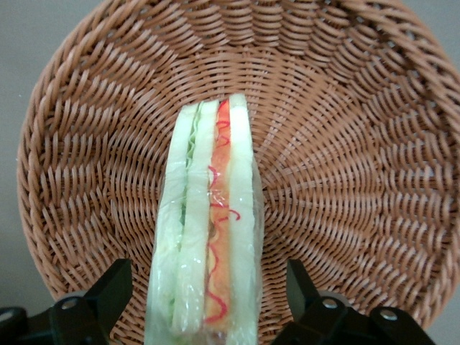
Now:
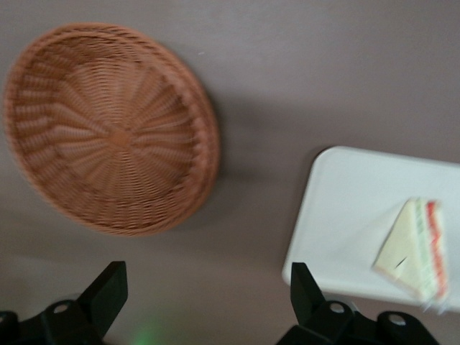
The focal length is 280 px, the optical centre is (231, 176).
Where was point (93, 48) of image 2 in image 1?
[288, 26]
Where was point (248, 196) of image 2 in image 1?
out of view
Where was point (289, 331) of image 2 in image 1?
on the gripper
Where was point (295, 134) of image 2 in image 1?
out of view
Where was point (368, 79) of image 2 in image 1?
out of view
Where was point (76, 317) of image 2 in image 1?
on the gripper
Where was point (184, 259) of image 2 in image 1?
out of view
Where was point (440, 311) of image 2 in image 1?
out of view
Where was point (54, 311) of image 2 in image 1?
on the gripper
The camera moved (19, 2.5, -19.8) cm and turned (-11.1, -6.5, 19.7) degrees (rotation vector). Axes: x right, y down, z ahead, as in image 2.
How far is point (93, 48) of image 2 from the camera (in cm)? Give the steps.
Same point in image 1: (288, 26)
Lens distortion: small
Corrected for the turn = (288, 26) rotated by (11.1, 6.5, -19.7) degrees = (258, -75)
Parallax in x = 258 − 93 = 165 px
Pixels from centre = 258 − 231 = 27 px
Depth = (focal length × move right − pixels from centre × move ahead) ÷ parallax = (280 × 19 − 27 × (-19.8)) ÷ 165 = (5320 − (-534.6)) ÷ 165 = 5854.6 ÷ 165 = 35.5 cm
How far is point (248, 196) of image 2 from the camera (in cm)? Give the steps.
Same point in image 1: out of view, so can't triangulate
Depth by eye ≈ 45.3 cm
